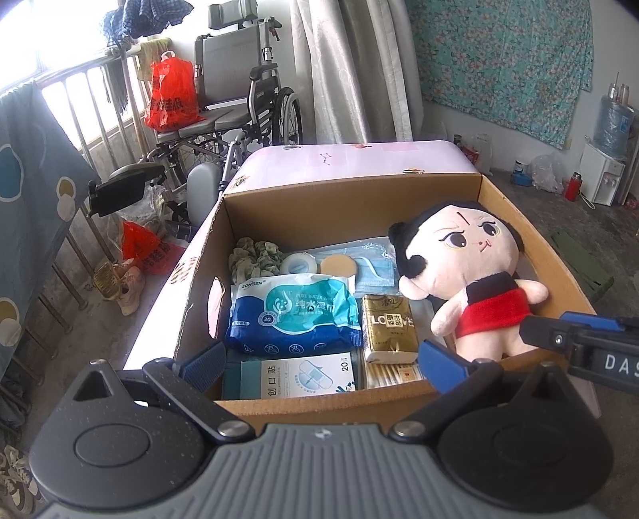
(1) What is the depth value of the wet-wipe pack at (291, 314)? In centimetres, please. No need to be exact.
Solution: Its depth is about 32 cm.
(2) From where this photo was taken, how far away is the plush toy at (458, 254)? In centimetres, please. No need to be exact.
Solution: Its depth is about 29 cm.
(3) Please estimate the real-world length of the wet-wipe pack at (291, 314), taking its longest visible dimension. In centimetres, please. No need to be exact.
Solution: It comes to about 14 cm.
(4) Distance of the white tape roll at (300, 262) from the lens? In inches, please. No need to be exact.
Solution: The camera is 16 in from the white tape roll at (300, 262).
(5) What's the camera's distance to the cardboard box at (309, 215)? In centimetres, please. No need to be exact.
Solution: Depth: 41 cm.
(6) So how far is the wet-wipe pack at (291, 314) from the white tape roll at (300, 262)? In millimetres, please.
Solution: I'd say 106 mm.
